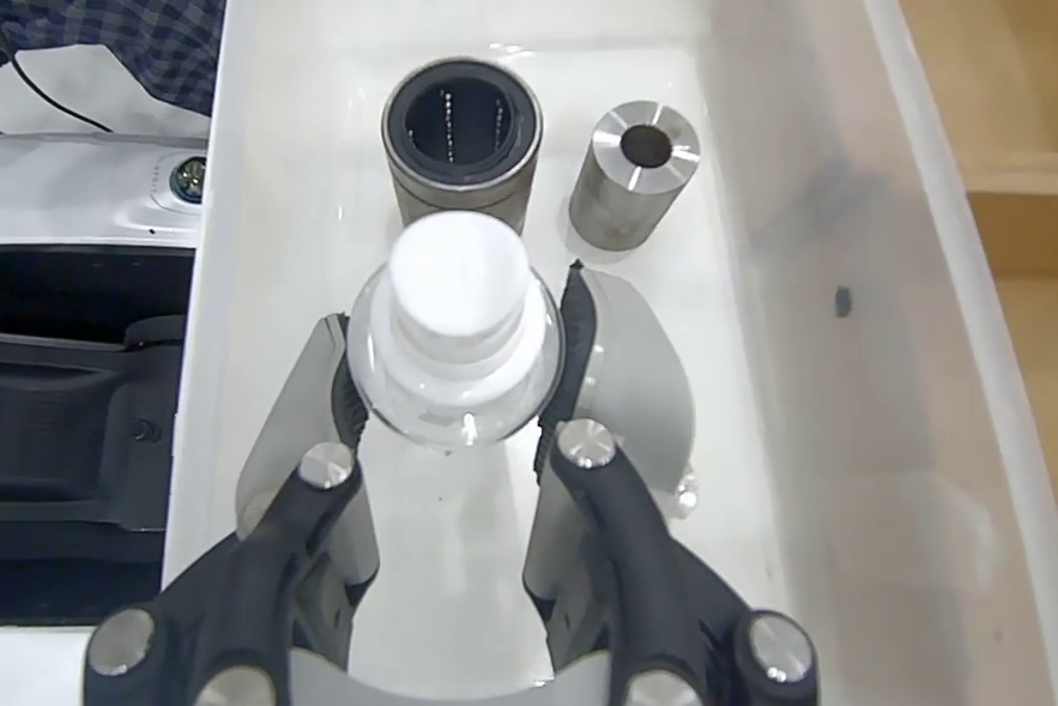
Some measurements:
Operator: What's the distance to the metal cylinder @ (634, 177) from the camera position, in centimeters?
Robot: 19.7
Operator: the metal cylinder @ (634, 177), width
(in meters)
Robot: 0.035
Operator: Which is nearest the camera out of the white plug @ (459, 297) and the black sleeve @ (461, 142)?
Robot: white plug
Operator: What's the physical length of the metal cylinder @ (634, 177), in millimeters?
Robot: 61
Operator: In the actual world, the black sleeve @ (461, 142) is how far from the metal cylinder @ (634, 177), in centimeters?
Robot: 6.4
